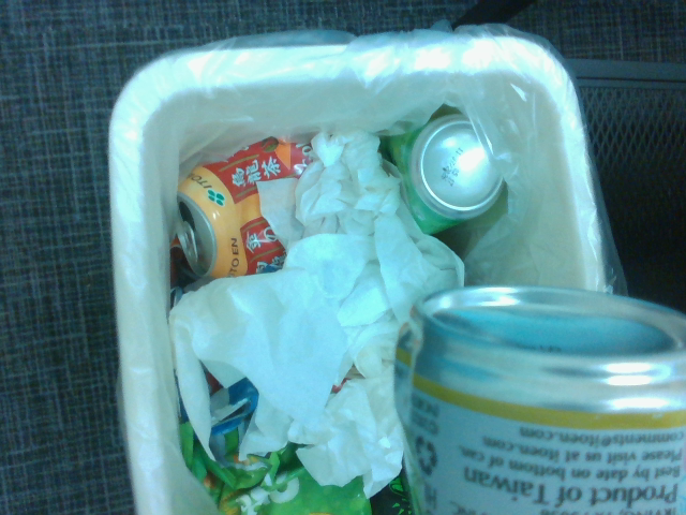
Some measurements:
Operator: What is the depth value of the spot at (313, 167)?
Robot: 0.407 meters
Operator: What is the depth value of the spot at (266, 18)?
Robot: 0.504 meters
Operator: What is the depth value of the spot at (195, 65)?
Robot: 0.289 meters
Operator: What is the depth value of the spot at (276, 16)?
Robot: 0.506 meters
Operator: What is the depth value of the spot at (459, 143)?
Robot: 0.385 meters
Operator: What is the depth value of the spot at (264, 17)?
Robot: 0.504 meters
